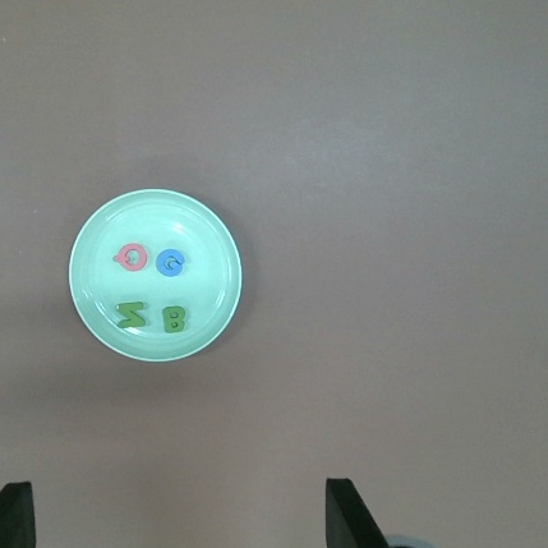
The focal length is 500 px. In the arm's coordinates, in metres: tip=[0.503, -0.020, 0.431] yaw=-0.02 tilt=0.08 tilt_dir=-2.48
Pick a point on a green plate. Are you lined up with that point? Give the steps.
Green plate: at (88, 274)
Where the gripper would land: (221, 299)
Error right in the picture ≈ -0.155 m
Error up in the picture ≈ 0.033 m
Picture right, in the arm's axes = (cos(yaw), sin(yaw)) = (cos(-0.02), sin(-0.02)) = (1.000, -0.020)
Picture up, in the arm's axes = (-sin(yaw), cos(yaw)) = (0.020, 1.000)
Move = error right × picture right + error up × picture up = -0.155 × (1.000, -0.020) + 0.033 × (0.020, 1.000) = (-0.154, 0.036) m
Target = tip + move = (0.503, -0.020) + (-0.154, 0.036) = (0.349, 0.016) m
Distance to move = √((-0.154)² + 0.036²) = 0.158 m
Lined up (within 0.02 m)? 0.158 ≥ 0.02, so no
